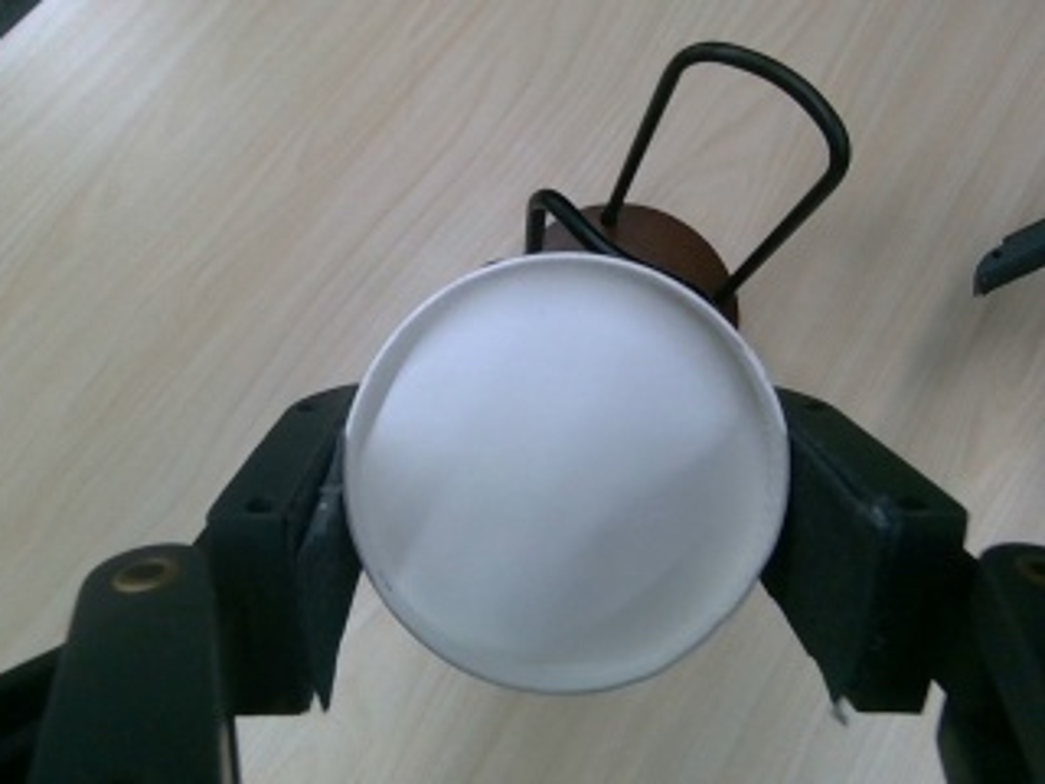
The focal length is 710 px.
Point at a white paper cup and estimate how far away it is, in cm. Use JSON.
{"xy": [569, 449], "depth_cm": 8.6}
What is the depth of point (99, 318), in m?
0.33
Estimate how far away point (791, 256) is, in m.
0.35
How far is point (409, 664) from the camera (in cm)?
29.5
